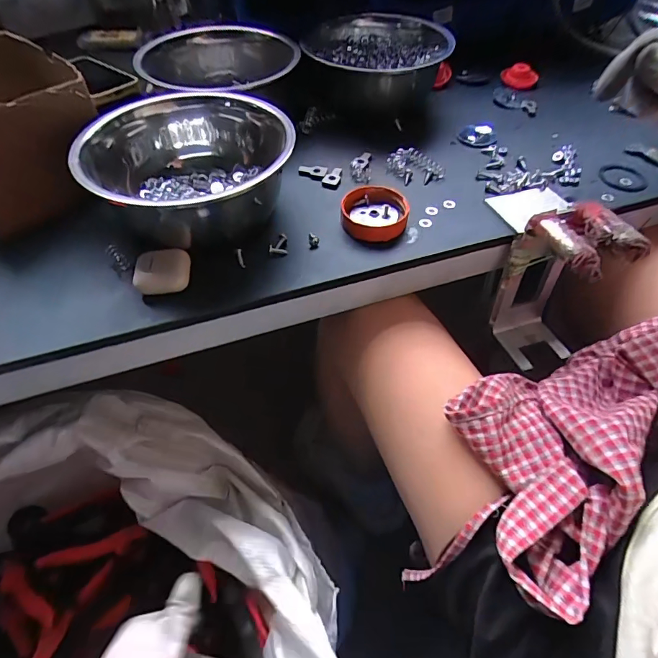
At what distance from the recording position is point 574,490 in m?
0.32

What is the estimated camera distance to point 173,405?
1.553 feet

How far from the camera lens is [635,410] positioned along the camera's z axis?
0.34 metres

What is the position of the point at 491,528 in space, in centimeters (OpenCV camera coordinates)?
(12.6, 15.5, 33.4)

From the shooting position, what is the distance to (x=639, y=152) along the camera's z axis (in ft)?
1.66

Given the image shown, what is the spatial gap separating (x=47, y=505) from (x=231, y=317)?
472 millimetres

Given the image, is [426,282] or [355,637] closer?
[426,282]

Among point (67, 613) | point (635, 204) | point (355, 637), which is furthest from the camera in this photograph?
point (355, 637)

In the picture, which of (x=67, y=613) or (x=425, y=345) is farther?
(x=67, y=613)

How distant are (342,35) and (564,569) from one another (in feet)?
2.33

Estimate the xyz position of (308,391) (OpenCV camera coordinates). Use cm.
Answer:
(-3.8, 11.5, 79.6)

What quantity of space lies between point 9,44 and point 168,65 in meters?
0.16

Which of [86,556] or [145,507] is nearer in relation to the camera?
[145,507]

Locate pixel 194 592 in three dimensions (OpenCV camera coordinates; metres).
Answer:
(-0.117, 0.228, 0.372)

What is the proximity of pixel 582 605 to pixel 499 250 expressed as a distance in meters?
0.30

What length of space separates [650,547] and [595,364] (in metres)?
0.17

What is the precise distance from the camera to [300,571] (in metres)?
0.41

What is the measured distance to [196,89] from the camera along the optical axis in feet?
1.43

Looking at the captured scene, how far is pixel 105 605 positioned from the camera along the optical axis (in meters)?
0.53

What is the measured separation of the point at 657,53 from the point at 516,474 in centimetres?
31.1

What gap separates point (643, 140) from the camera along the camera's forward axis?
0.51 meters

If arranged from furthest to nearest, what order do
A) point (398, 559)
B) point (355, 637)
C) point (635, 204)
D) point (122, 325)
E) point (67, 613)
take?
1. point (398, 559)
2. point (355, 637)
3. point (67, 613)
4. point (635, 204)
5. point (122, 325)

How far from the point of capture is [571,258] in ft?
1.15
